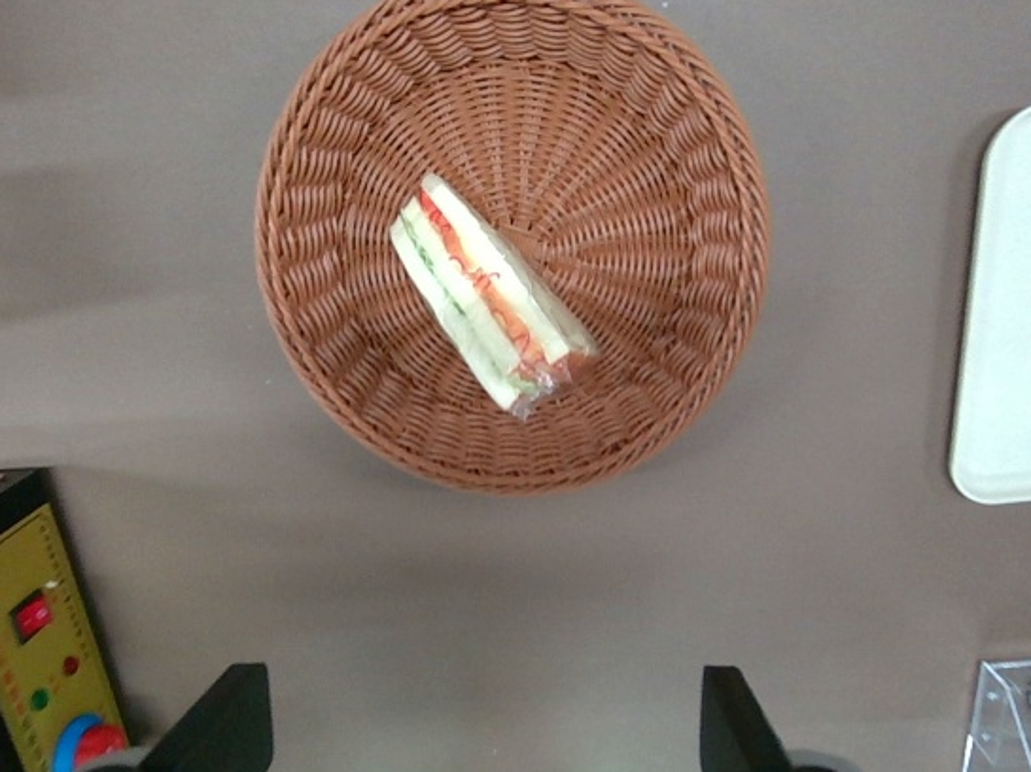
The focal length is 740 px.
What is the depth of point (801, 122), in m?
0.441
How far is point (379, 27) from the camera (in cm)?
37.5
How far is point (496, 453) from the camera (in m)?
0.480
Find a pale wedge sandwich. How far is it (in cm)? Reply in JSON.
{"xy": [490, 299], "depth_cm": 38.4}
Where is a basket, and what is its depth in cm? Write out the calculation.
Position in the image: (695, 263)
Edge pixels: (256, 235), (767, 235)
Size in pixels = 767 − 256 = 511 px
True size ≈ 28.8 cm
Distance from the camera = focal length × true size / size in pixels = 740 × 28.8 / 511 = 41.7 cm
